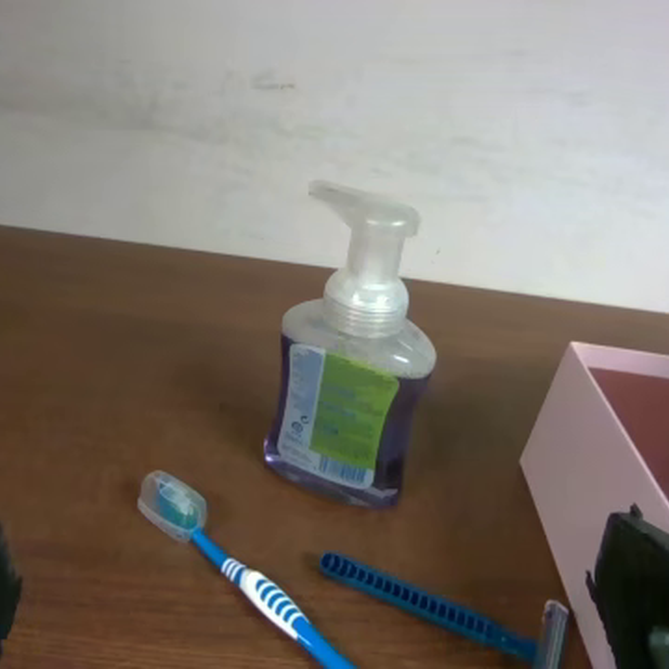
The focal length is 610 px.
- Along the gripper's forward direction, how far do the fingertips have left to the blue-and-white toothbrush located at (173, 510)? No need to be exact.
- 16 cm
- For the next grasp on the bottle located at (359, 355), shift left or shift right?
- Right
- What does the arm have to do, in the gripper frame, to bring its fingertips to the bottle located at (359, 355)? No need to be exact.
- Right 2 cm, down 6 cm, forward 19 cm
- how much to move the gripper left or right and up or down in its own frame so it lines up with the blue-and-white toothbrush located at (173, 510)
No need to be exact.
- Left 7 cm, down 14 cm
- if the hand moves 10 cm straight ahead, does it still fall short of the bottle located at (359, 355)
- Yes
